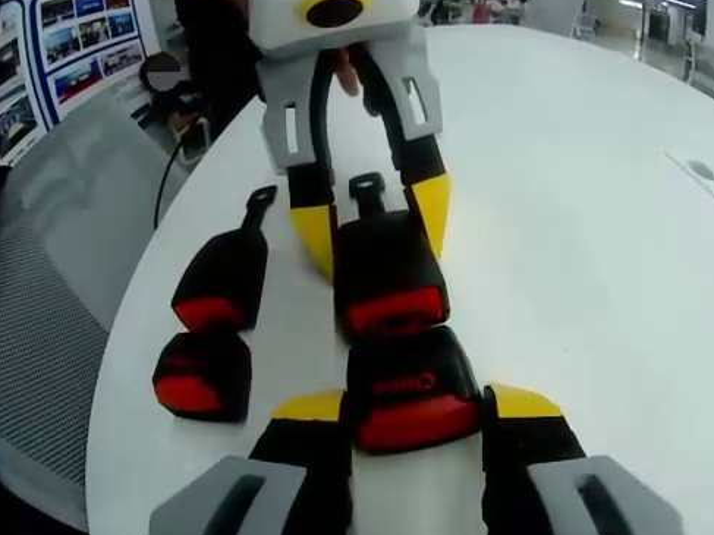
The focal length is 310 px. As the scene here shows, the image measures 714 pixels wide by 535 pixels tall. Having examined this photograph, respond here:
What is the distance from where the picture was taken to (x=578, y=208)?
6.97 inches

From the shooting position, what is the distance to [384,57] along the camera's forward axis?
13.5 cm

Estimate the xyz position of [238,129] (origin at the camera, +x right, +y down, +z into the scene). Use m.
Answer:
(-0.215, -0.235, 0.479)

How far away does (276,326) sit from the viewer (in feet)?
0.568

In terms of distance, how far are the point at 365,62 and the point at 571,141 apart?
0.235m

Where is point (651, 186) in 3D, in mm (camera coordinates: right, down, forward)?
(254, -71, 173)

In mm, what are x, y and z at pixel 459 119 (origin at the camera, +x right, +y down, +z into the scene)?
(113, -170, 312)

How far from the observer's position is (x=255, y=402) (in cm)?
14.2

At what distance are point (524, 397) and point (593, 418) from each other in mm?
49

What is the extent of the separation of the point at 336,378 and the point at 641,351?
15.5 centimetres

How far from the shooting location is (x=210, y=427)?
13.6 centimetres

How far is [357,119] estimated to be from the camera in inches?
14.60

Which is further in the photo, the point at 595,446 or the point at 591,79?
the point at 591,79

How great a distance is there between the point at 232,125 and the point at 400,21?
1.690 feet

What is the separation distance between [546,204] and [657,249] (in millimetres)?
91

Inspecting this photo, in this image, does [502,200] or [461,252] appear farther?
[502,200]

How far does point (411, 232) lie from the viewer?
0.160 metres

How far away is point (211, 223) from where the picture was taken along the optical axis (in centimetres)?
27.4

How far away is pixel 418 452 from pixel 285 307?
0.110 m

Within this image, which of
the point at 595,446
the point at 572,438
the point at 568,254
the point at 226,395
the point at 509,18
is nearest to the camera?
the point at 572,438

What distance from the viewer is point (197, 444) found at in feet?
0.427

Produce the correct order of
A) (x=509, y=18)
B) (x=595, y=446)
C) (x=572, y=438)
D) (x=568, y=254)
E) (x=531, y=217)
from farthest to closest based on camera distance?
(x=509, y=18) → (x=531, y=217) → (x=568, y=254) → (x=595, y=446) → (x=572, y=438)

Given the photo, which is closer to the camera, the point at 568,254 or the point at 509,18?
the point at 568,254
